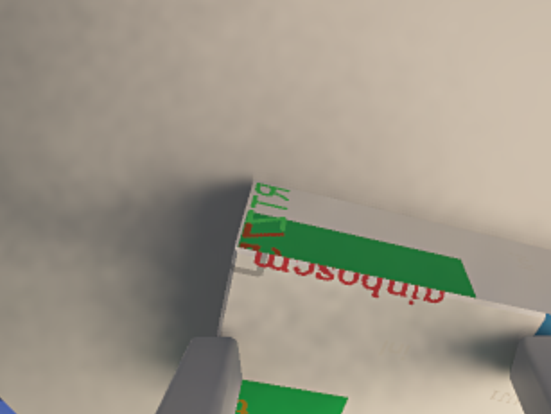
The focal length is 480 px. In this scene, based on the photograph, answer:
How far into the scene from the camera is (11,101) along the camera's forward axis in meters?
0.112

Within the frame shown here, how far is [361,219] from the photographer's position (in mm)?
109

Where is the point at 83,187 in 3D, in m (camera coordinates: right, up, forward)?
(-0.045, 0.004, 0.121)

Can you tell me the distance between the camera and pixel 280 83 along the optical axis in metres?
0.104

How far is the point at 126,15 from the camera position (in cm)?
10.0

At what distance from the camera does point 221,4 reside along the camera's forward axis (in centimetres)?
9.7

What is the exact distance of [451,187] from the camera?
0.365 ft

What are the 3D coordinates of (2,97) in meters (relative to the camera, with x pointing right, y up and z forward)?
(-0.058, 0.023, 0.112)

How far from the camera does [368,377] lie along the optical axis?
0.341 ft

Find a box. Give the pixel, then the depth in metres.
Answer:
(406,348), 0.099 metres

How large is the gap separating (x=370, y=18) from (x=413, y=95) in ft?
0.061

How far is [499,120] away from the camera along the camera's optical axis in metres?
0.102
